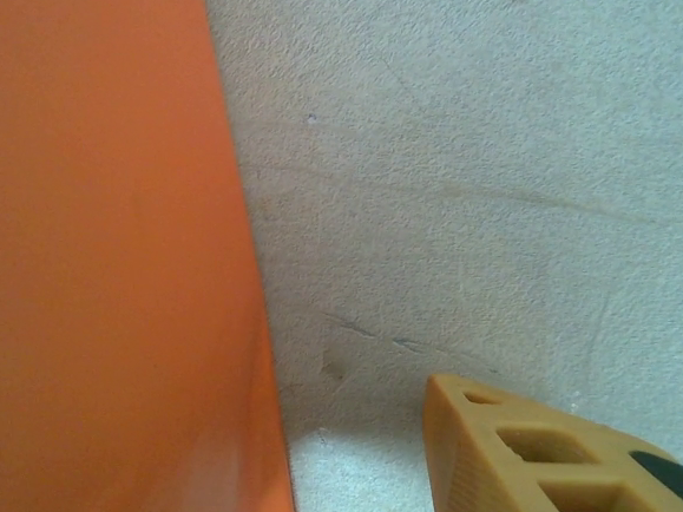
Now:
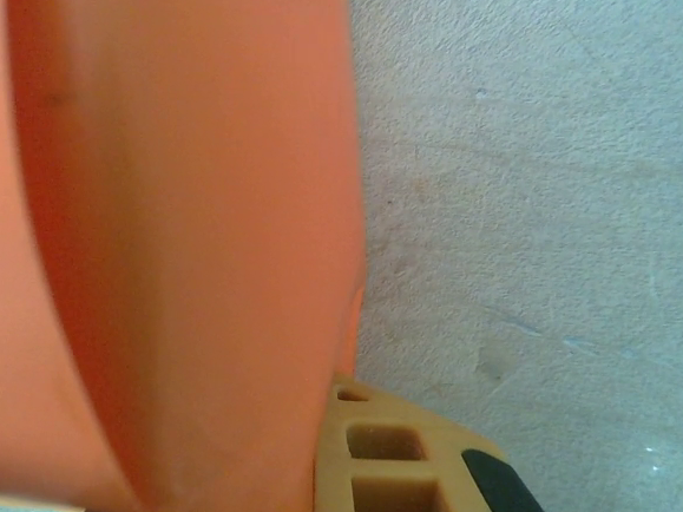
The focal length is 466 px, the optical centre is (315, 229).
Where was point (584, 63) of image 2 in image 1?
[398, 92]
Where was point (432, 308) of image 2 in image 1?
[280, 316]
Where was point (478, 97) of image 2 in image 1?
[309, 122]
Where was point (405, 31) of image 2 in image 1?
[242, 58]
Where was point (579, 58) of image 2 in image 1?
[394, 87]
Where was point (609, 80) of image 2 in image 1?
[419, 108]
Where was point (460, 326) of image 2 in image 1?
[306, 332]
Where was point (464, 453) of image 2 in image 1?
on the gripper
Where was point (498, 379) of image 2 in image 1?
[340, 378]
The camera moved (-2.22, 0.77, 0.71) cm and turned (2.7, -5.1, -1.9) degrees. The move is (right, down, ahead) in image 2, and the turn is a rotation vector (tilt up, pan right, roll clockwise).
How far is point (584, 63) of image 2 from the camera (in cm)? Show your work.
Same point in image 1: (398, 92)
Lens distortion: small
Corrected for the turn = (398, 92) rotated by (-2.7, 5.1, 1.9) degrees = (444, 117)
Disparity in x = 444 − 584 = -140 px
Pixels from centre = 444 − 315 = 129 px
Depth = (focal length × move right − pixels from centre × move ahead) ÷ disparity = (466 × (-2.22) − 129 × 0.71) ÷ (-140) = (-1034.52 − 91.59) ÷ (-140) = -1126.11 ÷ (-140) = 8.0 cm
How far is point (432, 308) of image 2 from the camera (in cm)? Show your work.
Same point in image 1: (280, 316)
Lens distortion: small
Corrected for the turn = (280, 316) rotated by (-2.7, 5.1, 1.9) degrees = (318, 338)
Disparity in x = 318 − 432 = -114 px
Pixels from centre = 318 − 315 = 3 px
Depth = (focal length × move right − pixels from centre × move ahead) ÷ disparity = (466 × (-2.22) − 3 × 0.71) ÷ (-114) = (-1034.52 − 2.13) ÷ (-114) = -1036.65 ÷ (-114) = 9.1 cm
